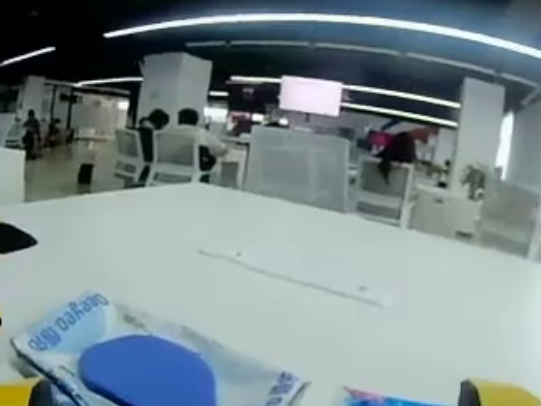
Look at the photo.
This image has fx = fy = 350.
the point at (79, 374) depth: 0.7 ft
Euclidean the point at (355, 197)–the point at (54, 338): 8.6 ft
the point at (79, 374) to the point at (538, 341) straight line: 1.8 ft
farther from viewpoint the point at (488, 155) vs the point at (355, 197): the point at (488, 155)
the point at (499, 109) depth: 15.7 ft
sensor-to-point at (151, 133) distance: 10.3 ft
